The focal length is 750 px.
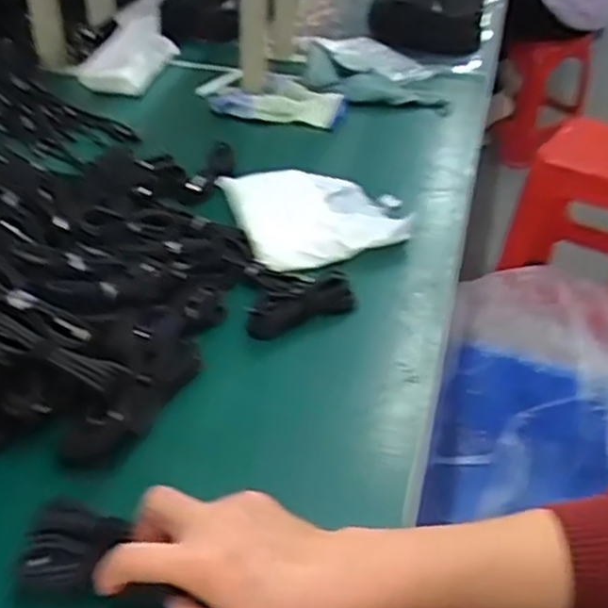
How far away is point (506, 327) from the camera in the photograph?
66.41 inches

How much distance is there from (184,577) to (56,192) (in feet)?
1.44

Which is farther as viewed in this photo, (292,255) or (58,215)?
(292,255)

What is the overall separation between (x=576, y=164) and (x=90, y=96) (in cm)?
137.0

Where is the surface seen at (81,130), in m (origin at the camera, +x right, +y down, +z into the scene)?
(-0.295, -0.230, 0.993)

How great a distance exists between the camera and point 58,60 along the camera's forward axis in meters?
1.18

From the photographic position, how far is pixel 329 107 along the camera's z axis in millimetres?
1125

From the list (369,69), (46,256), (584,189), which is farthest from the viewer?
(584,189)

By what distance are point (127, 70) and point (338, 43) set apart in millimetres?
365

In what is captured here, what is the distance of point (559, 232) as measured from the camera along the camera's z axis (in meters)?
2.09

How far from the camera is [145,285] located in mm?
653

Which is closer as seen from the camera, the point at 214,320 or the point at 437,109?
the point at 214,320

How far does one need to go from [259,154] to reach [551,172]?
0.90 meters

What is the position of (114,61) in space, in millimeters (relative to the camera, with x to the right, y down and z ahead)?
(-282, -361, 1119)

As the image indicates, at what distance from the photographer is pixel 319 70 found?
1.20 m

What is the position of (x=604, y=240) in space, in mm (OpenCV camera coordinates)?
(829, -174, 2087)

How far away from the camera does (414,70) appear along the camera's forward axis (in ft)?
4.22

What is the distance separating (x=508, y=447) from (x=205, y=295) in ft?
3.68

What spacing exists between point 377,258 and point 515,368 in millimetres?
831

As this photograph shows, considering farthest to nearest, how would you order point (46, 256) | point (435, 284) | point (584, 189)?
point (584, 189) > point (435, 284) > point (46, 256)

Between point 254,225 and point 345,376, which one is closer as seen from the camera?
point 345,376

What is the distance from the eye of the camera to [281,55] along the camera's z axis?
1.31m

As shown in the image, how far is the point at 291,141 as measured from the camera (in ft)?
3.67
